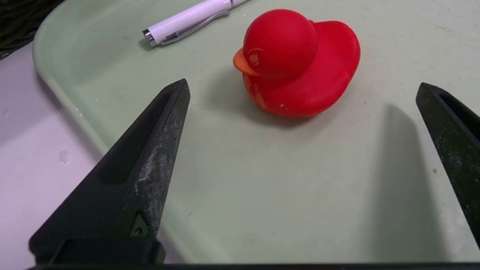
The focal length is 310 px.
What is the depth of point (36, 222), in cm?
11.5
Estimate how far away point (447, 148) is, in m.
0.100
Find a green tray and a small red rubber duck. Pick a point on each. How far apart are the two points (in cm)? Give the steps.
Green tray: at (322, 188), depth ~ 11.9 cm
Small red rubber duck: at (296, 59), depth ~ 10.9 cm
Offset in the image plane ~ 5.0 cm
Depth offset = 11.9 - 10.9 = 1.0 cm
Distance = sqrt(offset in the image plane**2 + depth offset**2) = sqrt(5.0**2 + 1.0**2) = 5.1 cm
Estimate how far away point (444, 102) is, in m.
0.104
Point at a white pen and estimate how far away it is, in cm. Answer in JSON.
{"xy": [181, 25], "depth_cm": 15.3}
